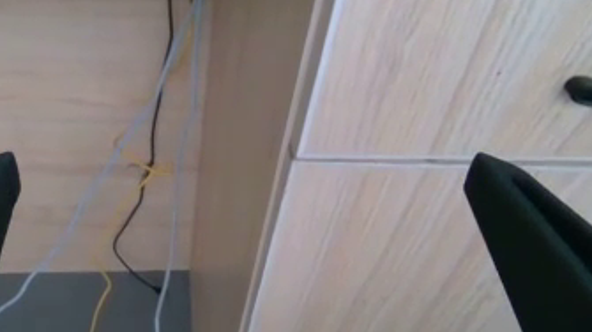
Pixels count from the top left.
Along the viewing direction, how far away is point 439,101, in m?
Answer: Its depth is about 0.361 m.
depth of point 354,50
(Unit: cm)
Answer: Somewhere near 32.0 cm.
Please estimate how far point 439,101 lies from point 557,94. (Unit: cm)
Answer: Around 7.1 cm.
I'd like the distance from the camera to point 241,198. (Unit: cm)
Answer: Estimated at 53.5 cm.
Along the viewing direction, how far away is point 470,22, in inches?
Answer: Its depth is about 12.6 in.
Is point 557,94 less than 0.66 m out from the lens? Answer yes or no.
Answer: Yes.
